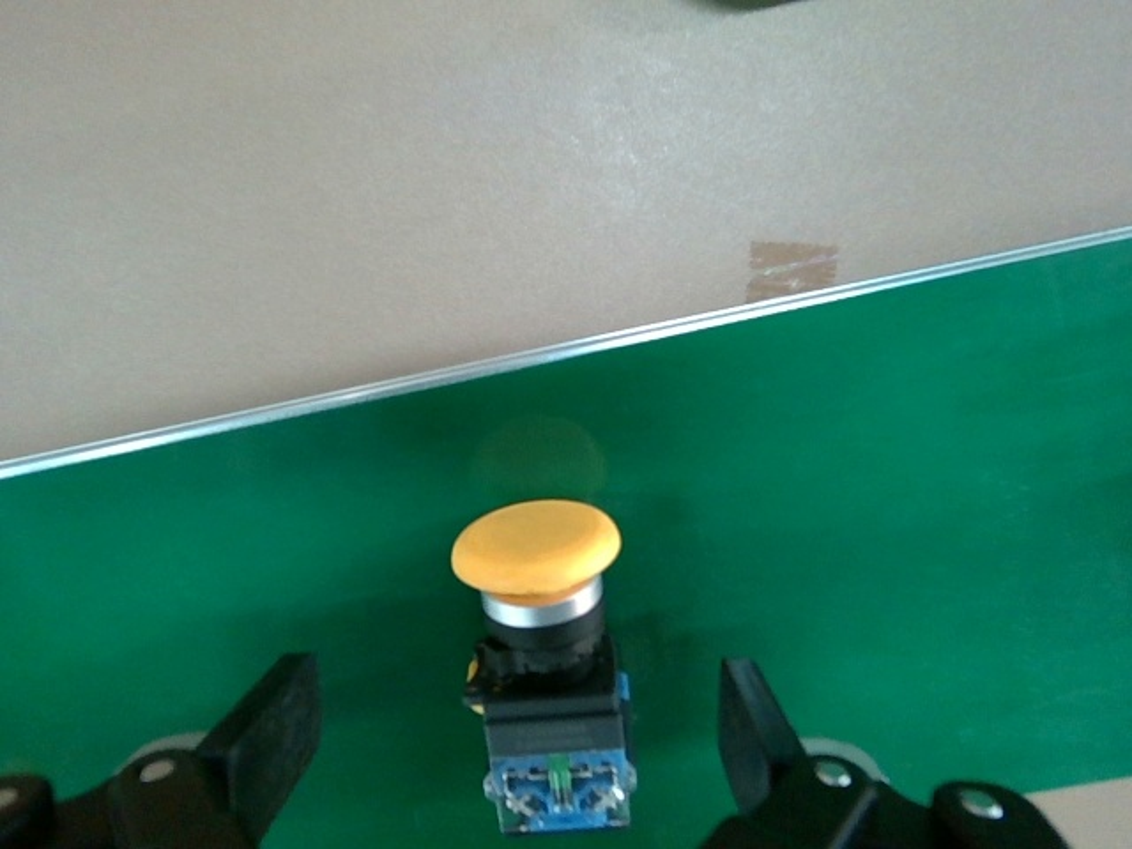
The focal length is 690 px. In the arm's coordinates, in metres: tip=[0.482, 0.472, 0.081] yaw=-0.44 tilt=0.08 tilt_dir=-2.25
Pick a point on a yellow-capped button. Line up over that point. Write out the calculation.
Yellow-capped button: pixel (540, 681)
Going straight down, the gripper lands at: (525, 676)
Gap right in the picture: about 0.004 m
Gap up in the picture: about 0.004 m
Picture right, in the arm's axes = (cos(yaw), sin(yaw)) = (cos(-0.44), sin(-0.44)) = (0.905, -0.426)
Picture up, in the arm's axes = (-sin(yaw), cos(yaw)) = (0.426, 0.905)
Move = gap right * picture right + gap up * picture up = 0.004 * (0.905, -0.426) + 0.004 * (0.426, 0.905) = (0.005, 0.002) m
Target = tip + move = (0.482, 0.472) + (0.005, 0.002) = (0.487, 0.474) m
Distance to move = sqrt(0.005^2 + 0.002^2) = 0.005 m
Lined up already (within 0.02 m)? 0.005 < 0.02, so yes
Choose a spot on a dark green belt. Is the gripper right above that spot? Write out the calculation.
Dark green belt: pixel (922, 515)
Going straight down, the gripper lands at: (525, 676)
Gap right in the picture: about 0.100 m
Gap up in the picture: about 0.034 m
Picture right, in the arm's axes = (cos(yaw), sin(yaw)) = (cos(-0.44), sin(-0.44)) = (0.905, -0.426)
Picture up, in the arm's axes = (-sin(yaw), cos(yaw)) = (0.426, 0.905)
Move = gap right * picture right + gap up * picture up = 0.100 * (0.905, -0.426) + 0.034 * (0.426, 0.905) = (0.105, -0.012) m
Target = tip + move = (0.482, 0.472) + (0.105, -0.012) = (0.587, 0.460) m
Distance to move = sqrt(0.105^2 + (-0.012)^2) = 0.106 m
Lined up (within 0.02 m)? 0.106 >= 0.02, so no
